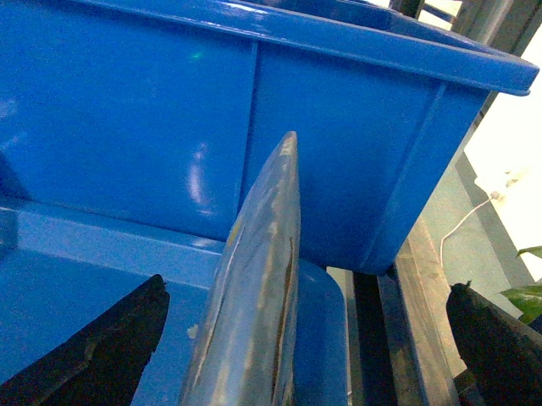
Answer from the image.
Input: Depth to the steel side rail seen at [420, 313], please.
Output: roughly 23.8 centimetres
Input: Guess how far point [325, 138] is from the lens.
Output: roughly 20.3 centimetres
Input: How far are point [301, 27] and the steel side rail seen at [420, 313] from each other?
Output: roughly 19.9 centimetres
Input: Depth-wise, point [152, 332] or point [301, 27]: which comes first?
Output: point [152, 332]
